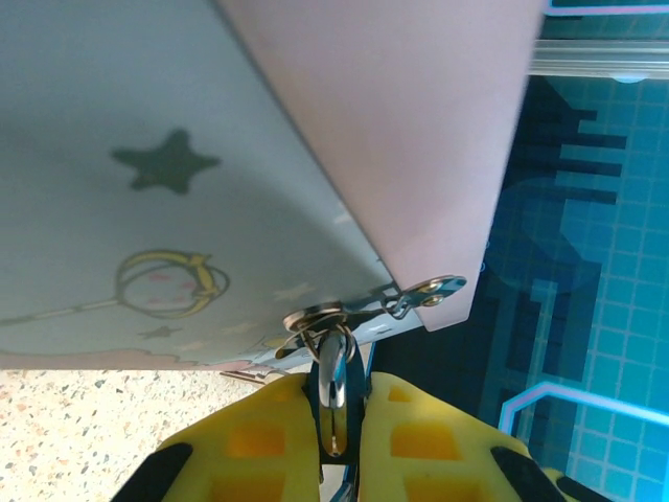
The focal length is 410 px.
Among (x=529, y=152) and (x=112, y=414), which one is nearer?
(x=112, y=414)

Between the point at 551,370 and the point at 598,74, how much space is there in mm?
456

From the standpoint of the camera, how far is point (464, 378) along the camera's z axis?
62.8 centimetres

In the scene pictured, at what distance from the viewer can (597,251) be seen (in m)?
0.595

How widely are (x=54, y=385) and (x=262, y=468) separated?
122 millimetres

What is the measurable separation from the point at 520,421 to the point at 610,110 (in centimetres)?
49.2

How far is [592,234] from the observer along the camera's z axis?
601 millimetres

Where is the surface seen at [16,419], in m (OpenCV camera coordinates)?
(-0.103, 0.055, 0.130)

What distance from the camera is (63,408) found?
14.5 cm

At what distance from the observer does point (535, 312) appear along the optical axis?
0.610 meters

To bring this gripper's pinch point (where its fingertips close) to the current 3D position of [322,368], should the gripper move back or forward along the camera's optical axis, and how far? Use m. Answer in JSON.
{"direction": "back", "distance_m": 0.020}

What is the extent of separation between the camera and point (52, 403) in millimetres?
141

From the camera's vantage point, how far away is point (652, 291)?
56.4cm

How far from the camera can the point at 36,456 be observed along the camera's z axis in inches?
5.48

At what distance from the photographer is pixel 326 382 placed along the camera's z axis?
0.071m

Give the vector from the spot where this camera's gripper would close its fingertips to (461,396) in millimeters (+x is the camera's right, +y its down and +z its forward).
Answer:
(195, 192, 533)

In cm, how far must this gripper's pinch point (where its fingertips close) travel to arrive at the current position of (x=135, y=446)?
14.0

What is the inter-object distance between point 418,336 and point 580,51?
0.506m

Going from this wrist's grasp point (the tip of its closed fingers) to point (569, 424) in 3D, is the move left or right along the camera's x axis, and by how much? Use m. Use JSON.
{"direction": "right", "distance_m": 0.333}

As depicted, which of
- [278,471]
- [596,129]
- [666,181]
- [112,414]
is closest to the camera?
[278,471]

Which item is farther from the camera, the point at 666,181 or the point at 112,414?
the point at 666,181

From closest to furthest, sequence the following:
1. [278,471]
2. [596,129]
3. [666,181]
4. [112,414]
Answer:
[278,471] < [112,414] < [666,181] < [596,129]

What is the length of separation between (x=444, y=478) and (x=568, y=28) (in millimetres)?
732

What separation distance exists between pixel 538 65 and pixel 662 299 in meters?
0.394

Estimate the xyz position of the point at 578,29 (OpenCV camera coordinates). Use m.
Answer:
(0.362, -0.327, 0.596)

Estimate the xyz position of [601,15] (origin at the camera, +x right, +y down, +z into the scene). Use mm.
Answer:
(373, -328, 562)
